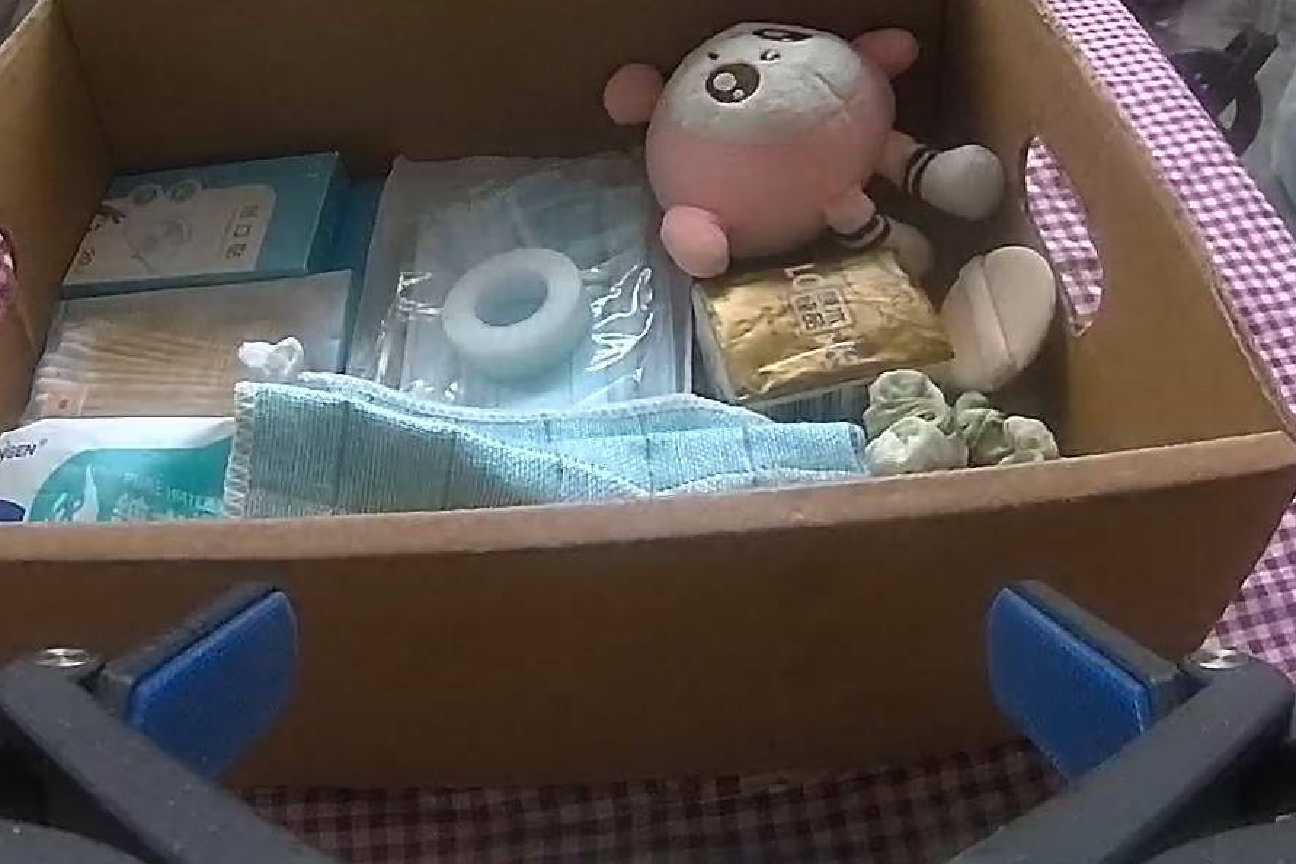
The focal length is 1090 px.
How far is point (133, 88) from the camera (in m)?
0.421
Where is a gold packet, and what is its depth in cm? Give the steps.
Location: (822, 332)
Edges: (702, 347), (933, 303)
Apparent size = √((933 − 702)² + (347 − 303)²) = 235 px
Actual size ≈ 7.9 cm
Depth = focal length × actual size ÷ apparent size = 1090 × 7.9 ÷ 235 = 36.6 cm
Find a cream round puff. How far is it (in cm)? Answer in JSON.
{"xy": [1004, 317], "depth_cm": 34.9}
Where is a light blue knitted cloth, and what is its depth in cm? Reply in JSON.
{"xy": [509, 456], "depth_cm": 26.5}
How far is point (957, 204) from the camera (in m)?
0.381
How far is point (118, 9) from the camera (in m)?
0.403
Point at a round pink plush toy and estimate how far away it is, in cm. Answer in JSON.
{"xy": [771, 143], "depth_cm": 36.9}
